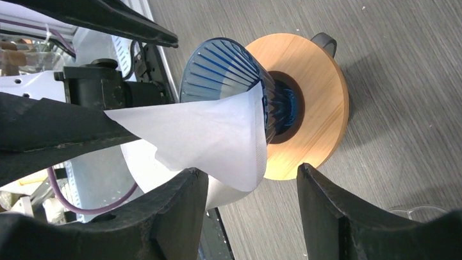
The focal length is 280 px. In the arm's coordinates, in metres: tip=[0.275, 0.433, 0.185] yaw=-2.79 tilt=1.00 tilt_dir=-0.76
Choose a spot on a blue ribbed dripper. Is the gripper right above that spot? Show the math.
Blue ribbed dripper: at (223, 72)
Where the gripper would land: (251, 167)
Error right in the picture ≈ -0.057 m
Error up in the picture ≈ 0.065 m
Picture right, in the arm's axes = (cos(yaw), sin(yaw)) = (cos(-2.79), sin(-2.79)) = (-0.939, -0.344)
Picture up, in the arm's axes = (-sin(yaw), cos(yaw)) = (0.344, -0.939)
Move = error right × picture right + error up × picture up = -0.057 × (-0.939, -0.344) + 0.065 × (0.344, -0.939) = (0.076, -0.041) m
Target = tip + move = (0.275, 0.433) + (0.076, -0.041) = (0.351, 0.392) m
Distance to move = √(0.076² + (-0.041)²) = 0.086 m
Lined up (within 0.02 m)? 0.086 ≥ 0.02, so no
